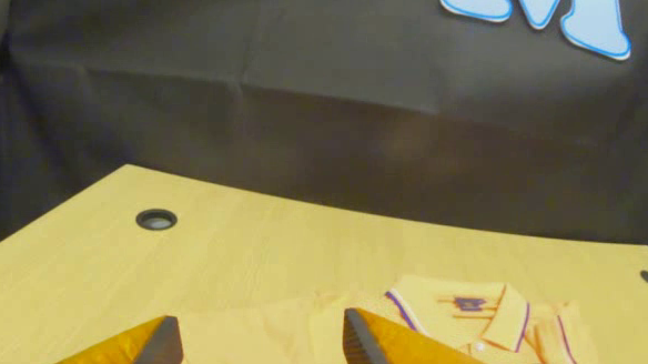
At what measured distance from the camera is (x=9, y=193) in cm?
62.8

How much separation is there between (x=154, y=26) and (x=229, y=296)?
0.499 meters

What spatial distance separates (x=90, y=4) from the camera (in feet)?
1.569

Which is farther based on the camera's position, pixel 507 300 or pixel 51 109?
pixel 51 109

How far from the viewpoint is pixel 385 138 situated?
0.535m

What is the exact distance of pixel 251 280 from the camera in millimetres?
359

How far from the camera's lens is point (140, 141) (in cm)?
57.5

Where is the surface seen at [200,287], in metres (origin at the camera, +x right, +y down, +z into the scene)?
(-0.121, 0.124, 0.329)

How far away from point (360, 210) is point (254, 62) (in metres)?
0.318

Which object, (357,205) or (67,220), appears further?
(357,205)

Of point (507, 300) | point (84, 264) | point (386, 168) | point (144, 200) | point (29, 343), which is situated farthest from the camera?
point (386, 168)

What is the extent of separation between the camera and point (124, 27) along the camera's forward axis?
0.496 meters

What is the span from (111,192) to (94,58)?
30.5 cm

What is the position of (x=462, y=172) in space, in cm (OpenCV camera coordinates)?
(22.4, -1.4, 54.4)

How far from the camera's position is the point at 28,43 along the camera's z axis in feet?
1.651

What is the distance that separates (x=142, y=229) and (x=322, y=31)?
407 mm

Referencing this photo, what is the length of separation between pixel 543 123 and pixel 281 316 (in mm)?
508

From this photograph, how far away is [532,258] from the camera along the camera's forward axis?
48.7 cm

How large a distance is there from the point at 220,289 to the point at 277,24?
16.81 inches

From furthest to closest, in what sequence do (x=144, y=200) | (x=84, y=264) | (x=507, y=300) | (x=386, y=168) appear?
(x=386, y=168) → (x=144, y=200) → (x=507, y=300) → (x=84, y=264)

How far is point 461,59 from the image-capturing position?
48.2 cm

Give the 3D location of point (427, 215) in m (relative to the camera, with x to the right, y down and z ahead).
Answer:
(0.176, 0.065, 0.578)

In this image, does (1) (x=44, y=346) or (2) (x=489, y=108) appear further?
(2) (x=489, y=108)
